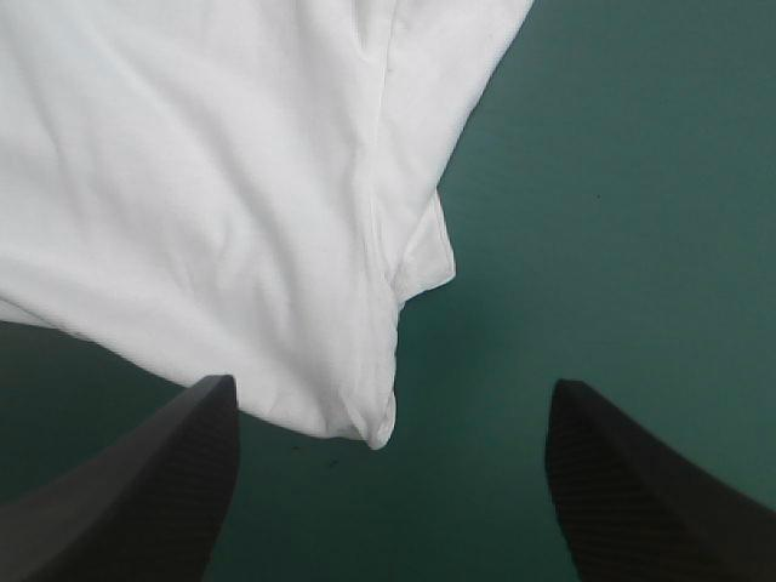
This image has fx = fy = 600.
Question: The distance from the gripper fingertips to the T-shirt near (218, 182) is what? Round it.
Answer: About 7 inches

